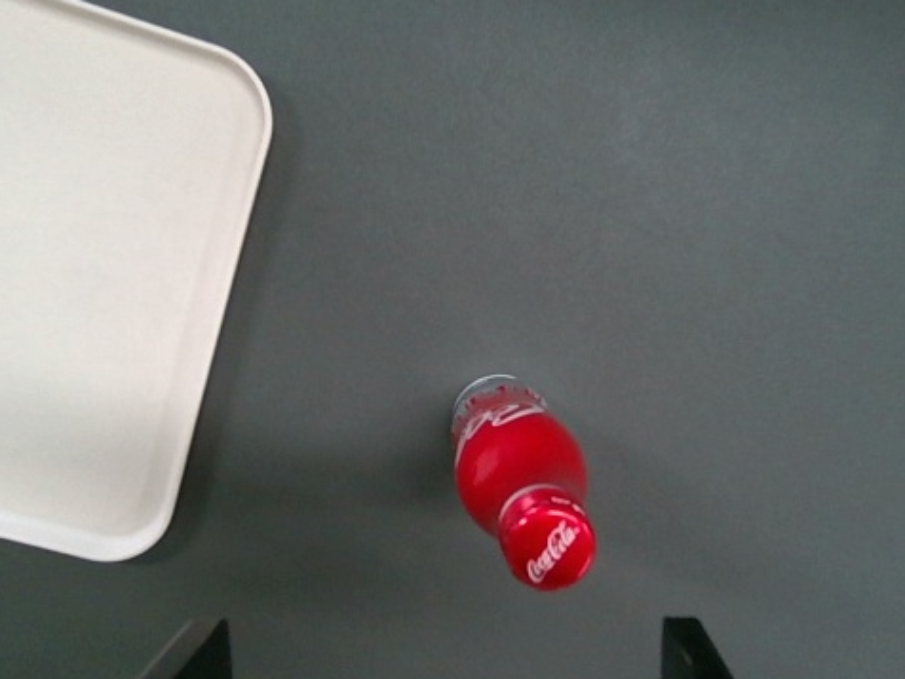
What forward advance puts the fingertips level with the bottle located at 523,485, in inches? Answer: 3.0 inches.
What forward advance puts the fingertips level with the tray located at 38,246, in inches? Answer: 8.4 inches.
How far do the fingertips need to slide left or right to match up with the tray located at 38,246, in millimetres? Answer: Left: 209 millimetres.
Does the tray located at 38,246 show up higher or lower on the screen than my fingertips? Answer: Higher.
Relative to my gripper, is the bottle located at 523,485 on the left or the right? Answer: Right.
